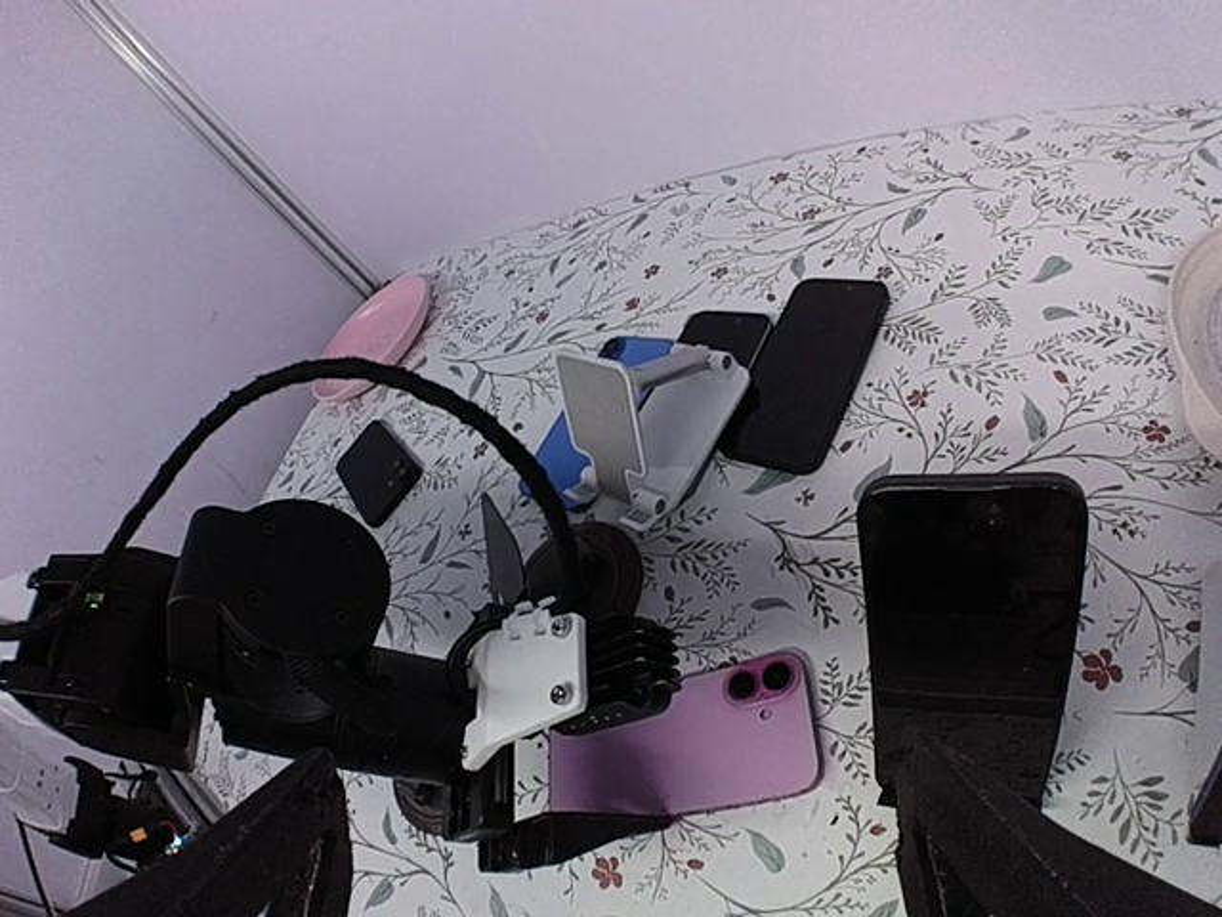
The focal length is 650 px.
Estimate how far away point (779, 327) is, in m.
0.417
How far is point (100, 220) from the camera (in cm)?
60.7
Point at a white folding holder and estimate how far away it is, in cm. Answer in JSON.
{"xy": [676, 421], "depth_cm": 40.8}
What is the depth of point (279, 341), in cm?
83.7
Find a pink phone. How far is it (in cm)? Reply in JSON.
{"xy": [732, 744], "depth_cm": 28.6}
